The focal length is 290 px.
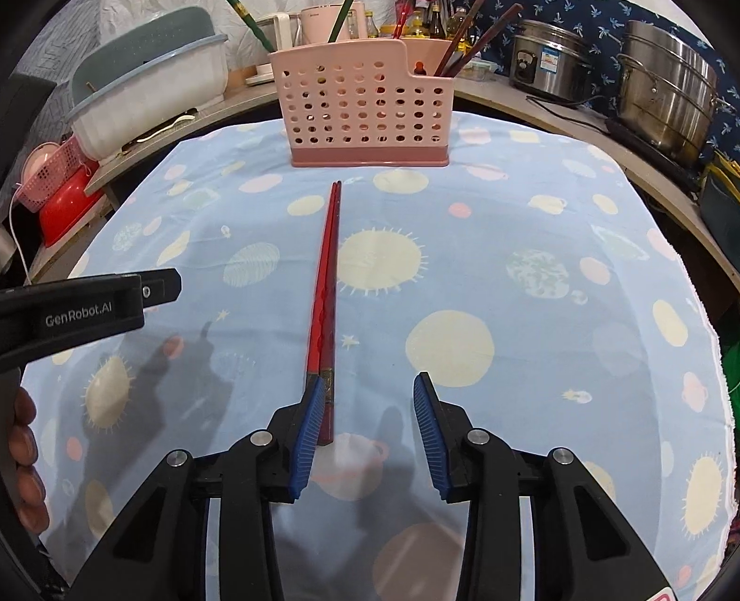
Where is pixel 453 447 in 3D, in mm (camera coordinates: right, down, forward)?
(24, 43, 74)

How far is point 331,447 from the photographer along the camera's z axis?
0.425ft

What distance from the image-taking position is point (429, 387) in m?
0.106

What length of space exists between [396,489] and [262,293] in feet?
0.495

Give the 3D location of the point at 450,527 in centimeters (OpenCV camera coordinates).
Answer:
(3.7, 10.3, 9.8)

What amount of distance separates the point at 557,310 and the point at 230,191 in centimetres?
33.6

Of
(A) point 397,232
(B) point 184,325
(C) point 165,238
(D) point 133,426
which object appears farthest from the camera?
(C) point 165,238

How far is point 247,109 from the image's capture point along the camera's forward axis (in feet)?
1.464

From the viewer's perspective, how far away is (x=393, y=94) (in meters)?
0.232

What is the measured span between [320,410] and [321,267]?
0.117 meters

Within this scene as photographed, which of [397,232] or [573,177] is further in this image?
[573,177]

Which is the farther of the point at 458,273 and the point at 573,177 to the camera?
the point at 573,177

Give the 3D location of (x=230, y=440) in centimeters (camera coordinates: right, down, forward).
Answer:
(-7.6, 7.5, 13.2)

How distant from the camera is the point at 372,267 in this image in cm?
20.3

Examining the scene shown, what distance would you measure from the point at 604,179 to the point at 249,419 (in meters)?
0.443

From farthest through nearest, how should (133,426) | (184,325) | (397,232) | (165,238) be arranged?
(165,238) → (397,232) → (184,325) → (133,426)

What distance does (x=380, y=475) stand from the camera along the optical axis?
11.9cm

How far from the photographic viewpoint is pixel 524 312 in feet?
0.550

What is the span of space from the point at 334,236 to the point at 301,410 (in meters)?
0.158

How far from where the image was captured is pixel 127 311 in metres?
0.075

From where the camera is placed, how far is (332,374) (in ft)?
0.503

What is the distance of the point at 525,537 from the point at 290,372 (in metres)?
0.154
